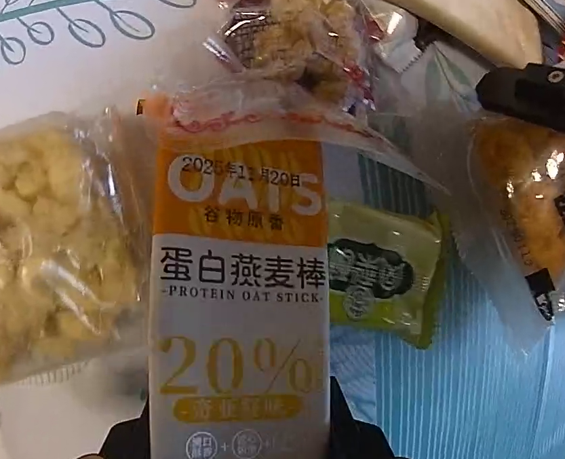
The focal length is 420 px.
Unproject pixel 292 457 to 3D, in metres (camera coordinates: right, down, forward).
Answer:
(0.003, 0.049, 0.082)

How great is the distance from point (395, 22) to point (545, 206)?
3.15 inches

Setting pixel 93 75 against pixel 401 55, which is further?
pixel 401 55

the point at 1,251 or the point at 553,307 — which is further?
the point at 553,307

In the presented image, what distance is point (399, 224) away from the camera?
0.423 feet

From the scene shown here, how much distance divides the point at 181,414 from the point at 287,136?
0.212 feet

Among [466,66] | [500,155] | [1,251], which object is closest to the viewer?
[1,251]

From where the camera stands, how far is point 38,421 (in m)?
0.106

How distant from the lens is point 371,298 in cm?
12.7

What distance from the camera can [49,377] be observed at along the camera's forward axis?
0.108m

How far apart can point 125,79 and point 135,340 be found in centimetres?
7.9

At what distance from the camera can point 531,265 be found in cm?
12.8

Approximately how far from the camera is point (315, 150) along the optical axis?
3.95 inches

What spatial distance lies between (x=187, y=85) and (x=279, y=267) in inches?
2.62

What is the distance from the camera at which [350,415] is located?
0.301ft

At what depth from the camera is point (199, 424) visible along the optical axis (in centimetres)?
7.7

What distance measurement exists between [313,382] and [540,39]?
185mm

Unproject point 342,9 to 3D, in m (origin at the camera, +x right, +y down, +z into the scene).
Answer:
(0.018, -0.063, 0.106)

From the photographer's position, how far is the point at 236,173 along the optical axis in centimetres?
9.2

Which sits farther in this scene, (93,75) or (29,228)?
(93,75)

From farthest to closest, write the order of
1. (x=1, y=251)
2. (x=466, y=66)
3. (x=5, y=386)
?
(x=466, y=66), (x=5, y=386), (x=1, y=251)

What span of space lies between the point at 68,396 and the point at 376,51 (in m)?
0.153

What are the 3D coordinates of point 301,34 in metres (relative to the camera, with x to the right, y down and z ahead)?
(0.006, -0.050, 0.098)
